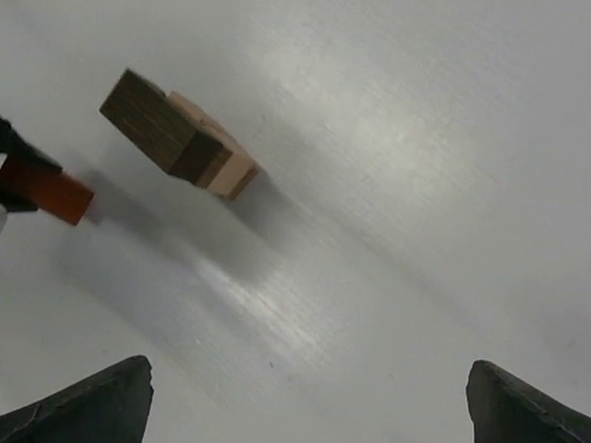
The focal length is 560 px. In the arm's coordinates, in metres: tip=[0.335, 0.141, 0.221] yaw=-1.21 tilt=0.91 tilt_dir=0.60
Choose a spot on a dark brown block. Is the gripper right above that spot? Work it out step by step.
Dark brown block: at (155, 114)
Going straight down, the gripper lands at: (419, 330)
Offset right in the picture ≈ -0.130 m
Offset up in the picture ≈ 0.118 m
Picture right, in the arm's axes = (cos(yaw), sin(yaw)) = (cos(-1.21), sin(-1.21)) = (0.353, -0.936)
Picture up, in the arm's axes = (-sin(yaw), cos(yaw)) = (0.936, 0.353)
Move = offset right × picture right + offset up × picture up = -0.130 × (0.353, -0.936) + 0.118 × (0.936, 0.353) = (0.065, 0.163) m
Target = tip + move = (0.335, 0.141) + (0.065, 0.163) = (0.400, 0.304) m
Distance to move = √(0.065² + 0.163²) = 0.175 m
Lined up (within 0.02 m)? 0.175 ≥ 0.02, so no
